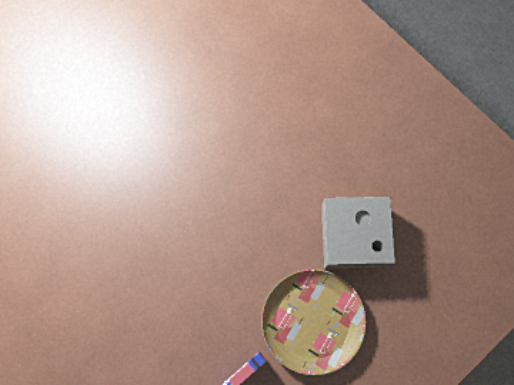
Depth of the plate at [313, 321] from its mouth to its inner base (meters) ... 0.014 m
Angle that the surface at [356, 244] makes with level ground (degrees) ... 0 degrees
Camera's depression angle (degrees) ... 73 degrees
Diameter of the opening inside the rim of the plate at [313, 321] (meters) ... 0.142 m
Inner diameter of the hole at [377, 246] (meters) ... 0.016 m
